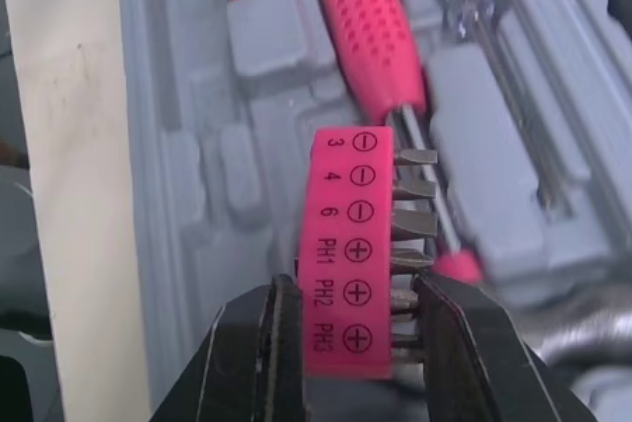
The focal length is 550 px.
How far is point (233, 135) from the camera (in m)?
0.155
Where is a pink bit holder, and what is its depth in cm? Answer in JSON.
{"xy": [355, 233], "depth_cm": 10.2}
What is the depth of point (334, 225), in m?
0.103
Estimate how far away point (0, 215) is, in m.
0.317
